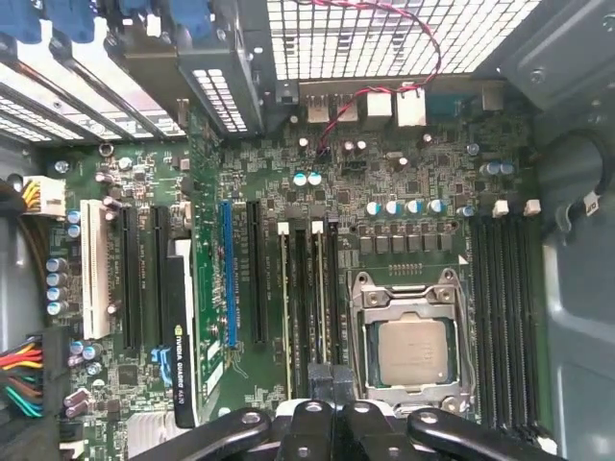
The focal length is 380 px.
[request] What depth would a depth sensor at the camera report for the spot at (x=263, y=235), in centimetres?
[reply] 24.7 cm.
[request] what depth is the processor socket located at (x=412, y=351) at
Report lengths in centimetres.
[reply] 23.9 cm.
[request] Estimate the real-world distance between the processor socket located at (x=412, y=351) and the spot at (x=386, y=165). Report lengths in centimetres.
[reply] 12.1 cm.
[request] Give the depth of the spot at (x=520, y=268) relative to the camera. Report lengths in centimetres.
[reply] 24.7 cm.
